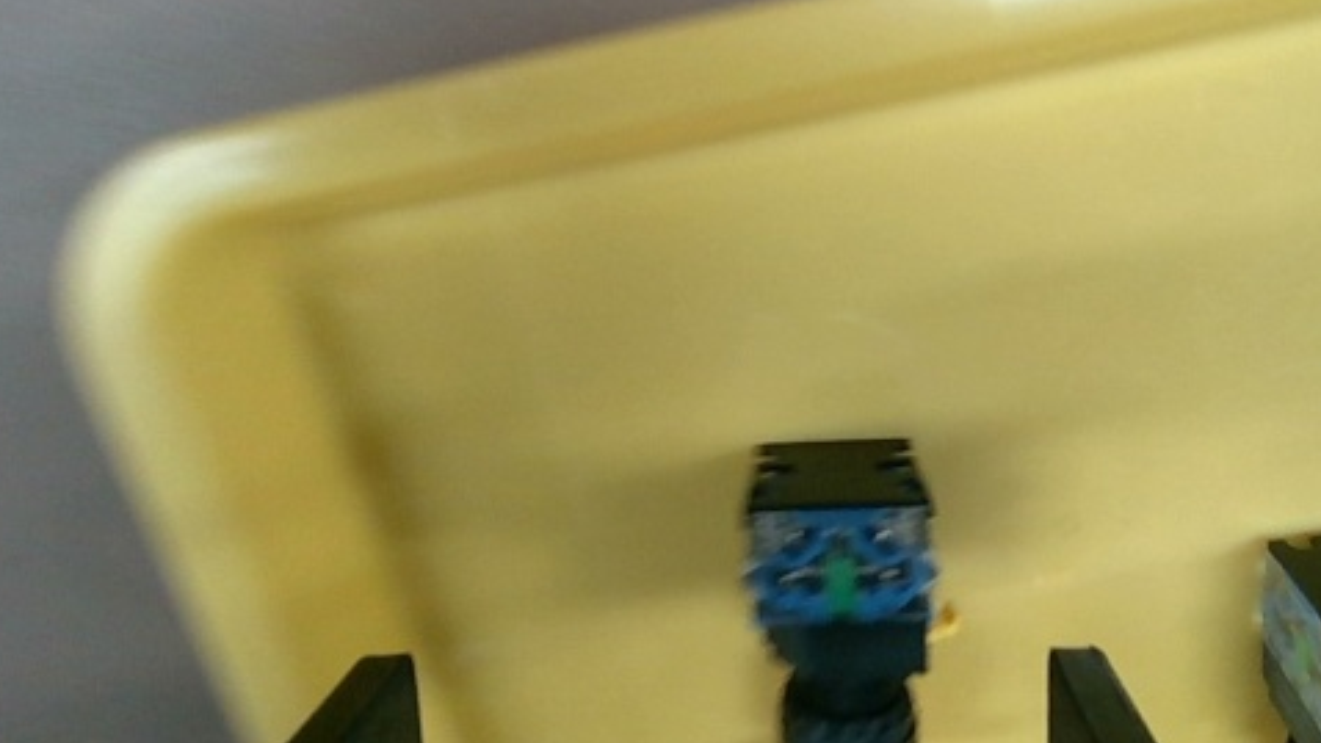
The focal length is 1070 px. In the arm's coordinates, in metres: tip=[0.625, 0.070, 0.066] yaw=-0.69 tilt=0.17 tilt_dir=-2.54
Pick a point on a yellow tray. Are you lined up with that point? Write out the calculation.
Yellow tray: pixel (609, 92)
Going straight down, the gripper lands at: (755, 543)
Error right in the image: about -0.023 m
Error up in the image: about 0.084 m
Image right, in the arm's axes = (cos(yaw), sin(yaw)) = (cos(-0.69), sin(-0.69)) = (0.771, -0.637)
Image up, in the arm's axes = (-sin(yaw), cos(yaw)) = (0.637, 0.771)
Move = error right * image right + error up * image up = -0.023 * (0.771, -0.637) + 0.084 * (0.637, 0.771) = (0.036, 0.079) m
Goal = tip + move = (0.625, 0.070) + (0.036, 0.079) = (0.661, 0.149) m
Distance to move = sqrt(0.036^2 + 0.079^2) = 0.087 m
Lined up (within 0.02 m)? 0.087 >= 0.02, so no
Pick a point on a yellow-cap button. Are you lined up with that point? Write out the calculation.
Yellow-cap button: pixel (844, 628)
Going straight down, the gripper lands at: (755, 543)
Error right in the image: about 0.017 m
Error up in the image: about -0.017 m
Image right, in the arm's axes = (cos(yaw), sin(yaw)) = (cos(-0.69), sin(-0.69)) = (0.771, -0.637)
Image up, in the arm's axes = (-sin(yaw), cos(yaw)) = (0.637, 0.771)
Move = error right * image right + error up * image up = 0.017 * (0.771, -0.637) + (-0.017) * (0.637, 0.771) = (0.002, -0.024) m
Goal = tip + move = (0.625, 0.070) + (0.002, -0.024) = (0.627, 0.046) m
Distance to move = sqrt(0.002^2 + (-0.024)^2) = 0.024 m
Lined up (within 0.02 m)? 0.024 >= 0.02, so no
